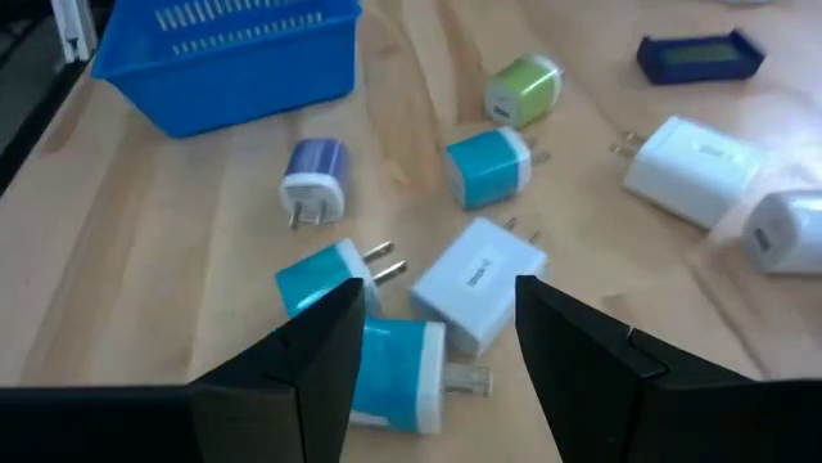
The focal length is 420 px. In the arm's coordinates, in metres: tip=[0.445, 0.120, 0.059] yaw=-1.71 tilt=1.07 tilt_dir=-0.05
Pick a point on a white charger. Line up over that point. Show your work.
White charger: pixel (478, 286)
Going straight down, the gripper lands at: (463, 392)
Error right in the picture ≈ 0.010 m
Error up in the picture ≈ 0.032 m
Picture right, in the arm's axes = (cos(yaw), sin(yaw)) = (cos(-1.71), sin(-1.71)) = (-0.139, -0.990)
Picture up, in the arm's axes = (-sin(yaw), cos(yaw)) = (0.990, -0.139)
Move = error right · picture right + error up · picture up = 0.010 · (-0.139, -0.990) + 0.032 · (0.990, -0.139) = (0.030, -0.014) m
Target = tip + move = (0.445, 0.120) + (0.030, -0.014) = (0.475, 0.106) m
Distance to move = √(0.030² + (-0.014)²) = 0.033 m
Already lined up (within 0.02 m)? 0.033 ≥ 0.02, so no
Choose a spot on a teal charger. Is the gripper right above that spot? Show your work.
Teal charger: pixel (401, 373)
Going straight down, the gripper lands at: (463, 392)
Error right in the picture ≈ -0.019 m
Error up in the picture ≈ -0.003 m
Picture right, in the arm's axes = (cos(yaw), sin(yaw)) = (cos(-1.71), sin(-1.71)) = (-0.139, -0.990)
Picture up, in the arm's axes = (-sin(yaw), cos(yaw)) = (0.990, -0.139)
Move = error right · picture right + error up · picture up = -0.019 · (-0.139, -0.990) + (-0.003) · (0.990, -0.139) = (0.000, 0.019) m
Target = tip + move = (0.445, 0.120) + (0.000, 0.019) = (0.445, 0.139) m
Distance to move = √(0.000² + 0.019²) = 0.019 m
Lined up (within 0.02 m)? 0.019 < 0.02, so yes
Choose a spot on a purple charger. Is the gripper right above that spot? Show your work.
Purple charger: pixel (315, 178)
Going straight down, the gripper lands at: (463, 392)
Error right in the picture ≈ -0.060 m
Error up in the picture ≈ 0.091 m
Picture right, in the arm's axes = (cos(yaw), sin(yaw)) = (cos(-1.71), sin(-1.71)) = (-0.139, -0.990)
Picture up, in the arm's axes = (-sin(yaw), cos(yaw)) = (0.990, -0.139)
Move = error right · picture right + error up · picture up = -0.060 · (-0.139, -0.990) + 0.091 · (0.990, -0.139) = (0.098, 0.047) m
Target = tip + move = (0.445, 0.120) + (0.098, 0.047) = (0.543, 0.167) m
Distance to move = √(0.098² + 0.047²) = 0.109 m
Lined up (within 0.02 m)? 0.109 ≥ 0.02, so no
